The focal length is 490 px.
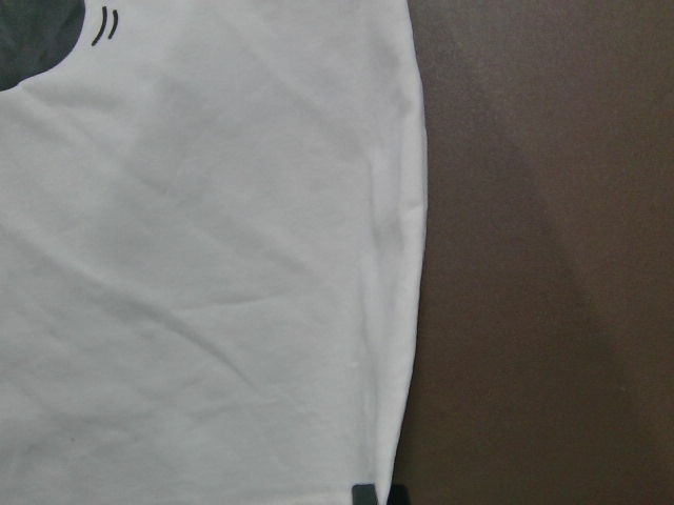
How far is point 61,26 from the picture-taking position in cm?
25.6

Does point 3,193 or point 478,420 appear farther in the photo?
point 3,193

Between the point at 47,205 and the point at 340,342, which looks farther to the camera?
the point at 47,205

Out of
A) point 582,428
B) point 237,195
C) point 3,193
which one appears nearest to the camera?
point 582,428

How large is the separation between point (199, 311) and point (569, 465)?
0.581 ft

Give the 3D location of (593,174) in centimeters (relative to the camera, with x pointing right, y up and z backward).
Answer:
(10.9, 3.3, -20.8)

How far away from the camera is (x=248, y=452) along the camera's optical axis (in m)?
0.227

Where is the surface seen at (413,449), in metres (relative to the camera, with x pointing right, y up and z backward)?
(0.033, -0.088, -0.215)

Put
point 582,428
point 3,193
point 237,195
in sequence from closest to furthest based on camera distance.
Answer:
point 582,428
point 237,195
point 3,193

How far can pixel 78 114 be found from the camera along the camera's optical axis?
251mm

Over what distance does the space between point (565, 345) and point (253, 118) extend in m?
0.174

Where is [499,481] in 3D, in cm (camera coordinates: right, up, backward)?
(6.9, -9.9, -20.8)

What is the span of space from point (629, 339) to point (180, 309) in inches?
7.89

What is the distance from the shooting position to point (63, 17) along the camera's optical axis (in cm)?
25.6

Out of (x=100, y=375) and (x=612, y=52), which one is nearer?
(x=612, y=52)

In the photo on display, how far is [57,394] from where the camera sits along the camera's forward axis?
0.243 m

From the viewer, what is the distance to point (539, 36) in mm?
215

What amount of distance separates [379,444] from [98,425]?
0.457 ft

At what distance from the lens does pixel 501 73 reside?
21.7 cm

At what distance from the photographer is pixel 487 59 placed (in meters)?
0.218

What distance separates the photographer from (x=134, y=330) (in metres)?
0.239

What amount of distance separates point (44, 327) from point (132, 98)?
125 mm

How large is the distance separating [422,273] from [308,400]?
0.079 m
